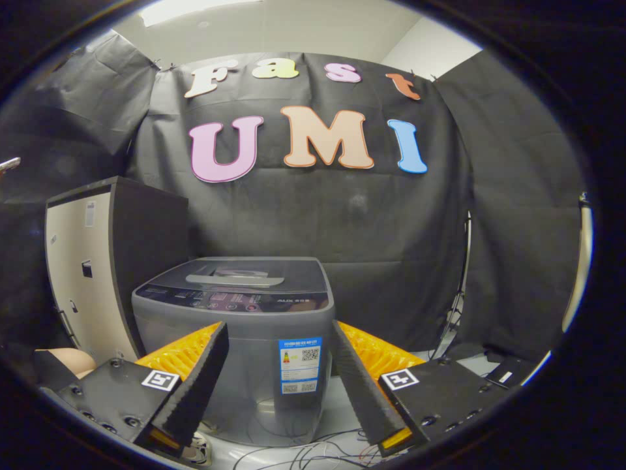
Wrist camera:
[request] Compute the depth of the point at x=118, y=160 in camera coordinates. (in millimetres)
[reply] About 538 millimetres
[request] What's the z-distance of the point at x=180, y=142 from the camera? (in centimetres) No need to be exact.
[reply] About 67 centimetres
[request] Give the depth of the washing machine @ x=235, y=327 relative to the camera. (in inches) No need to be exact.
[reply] About 10 inches
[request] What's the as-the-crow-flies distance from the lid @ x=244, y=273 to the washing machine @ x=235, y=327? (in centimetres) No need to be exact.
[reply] About 20 centimetres
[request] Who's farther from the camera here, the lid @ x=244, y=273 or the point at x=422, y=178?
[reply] The point at x=422, y=178
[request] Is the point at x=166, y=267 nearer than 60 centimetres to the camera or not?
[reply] Yep
